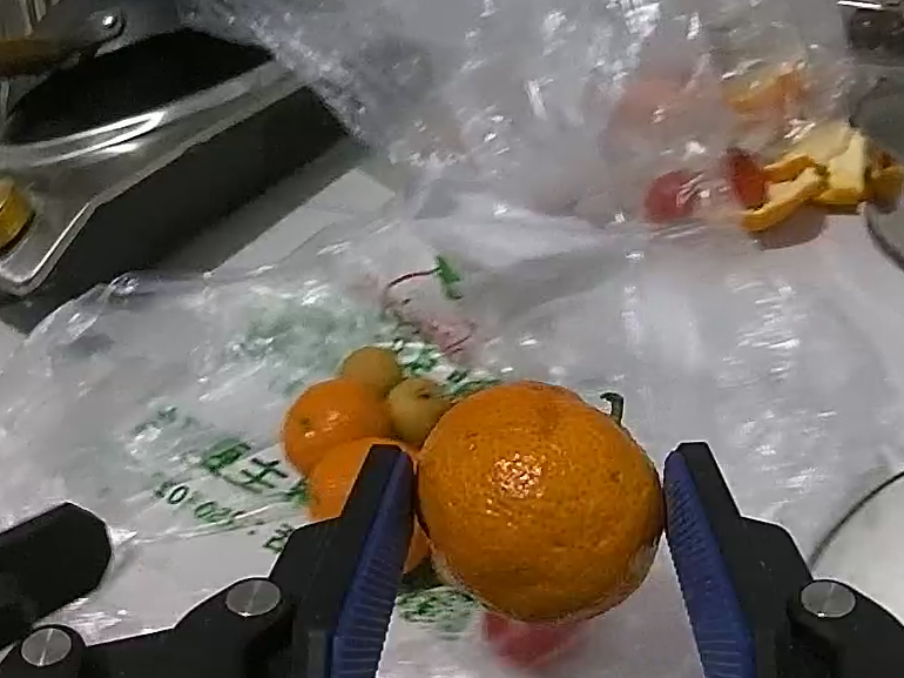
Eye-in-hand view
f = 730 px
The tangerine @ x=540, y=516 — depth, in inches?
The camera is 4.1 inches from the tangerine @ x=540, y=516.

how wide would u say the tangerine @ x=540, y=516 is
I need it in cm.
Looks like 3.8 centimetres.

